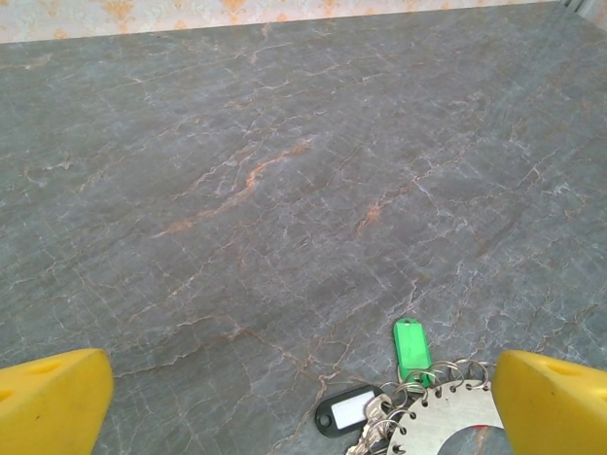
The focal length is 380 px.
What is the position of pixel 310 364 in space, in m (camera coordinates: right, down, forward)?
(0.005, 0.091, 0.256)

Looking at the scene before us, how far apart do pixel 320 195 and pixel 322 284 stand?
8.9 centimetres

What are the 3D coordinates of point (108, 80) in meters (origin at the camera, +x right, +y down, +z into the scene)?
(-0.212, -0.160, 0.409)

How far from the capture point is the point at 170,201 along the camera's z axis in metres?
0.322

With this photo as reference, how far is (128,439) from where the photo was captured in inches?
8.57

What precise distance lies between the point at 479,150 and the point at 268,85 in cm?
24.2

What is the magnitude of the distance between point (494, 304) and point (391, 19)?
0.457m

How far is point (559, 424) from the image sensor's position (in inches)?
2.85

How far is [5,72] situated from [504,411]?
52.0cm

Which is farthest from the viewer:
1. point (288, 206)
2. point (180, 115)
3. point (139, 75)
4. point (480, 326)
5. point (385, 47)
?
point (385, 47)

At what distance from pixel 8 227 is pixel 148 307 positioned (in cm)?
13.5

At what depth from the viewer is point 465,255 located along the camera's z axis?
325 mm

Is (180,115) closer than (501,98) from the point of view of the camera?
Yes

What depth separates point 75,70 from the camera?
41.3 centimetres

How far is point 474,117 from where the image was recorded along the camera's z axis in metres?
0.445

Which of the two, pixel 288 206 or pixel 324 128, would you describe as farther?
pixel 324 128

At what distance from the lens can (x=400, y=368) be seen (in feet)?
0.852

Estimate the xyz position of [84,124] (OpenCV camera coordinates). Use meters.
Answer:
(-0.213, -0.099, 0.364)

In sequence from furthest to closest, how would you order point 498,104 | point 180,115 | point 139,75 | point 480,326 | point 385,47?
point 385,47
point 498,104
point 139,75
point 180,115
point 480,326

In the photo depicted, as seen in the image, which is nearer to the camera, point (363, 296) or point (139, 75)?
point (363, 296)

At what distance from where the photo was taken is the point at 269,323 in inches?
10.60

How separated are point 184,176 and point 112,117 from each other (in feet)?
0.365

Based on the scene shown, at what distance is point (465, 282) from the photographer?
1.013 feet
